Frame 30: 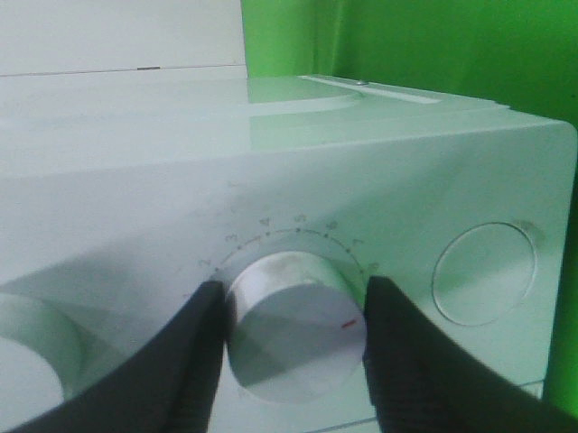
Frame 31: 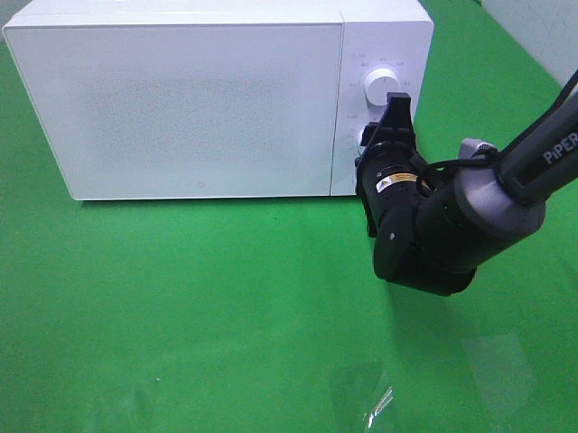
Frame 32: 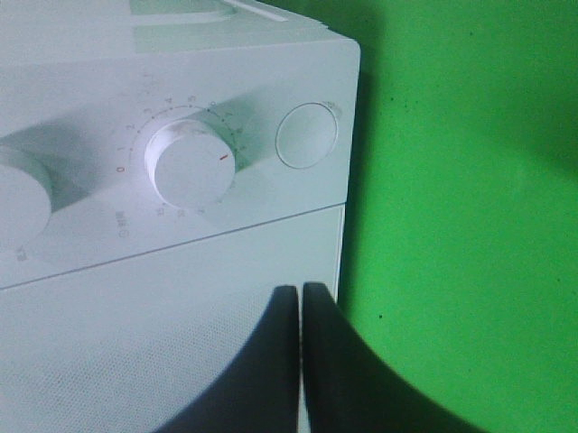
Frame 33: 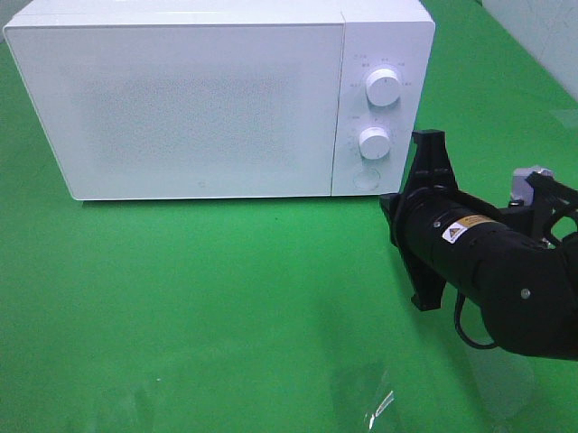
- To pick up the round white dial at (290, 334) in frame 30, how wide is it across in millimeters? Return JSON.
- {"estimate_mm": 33}
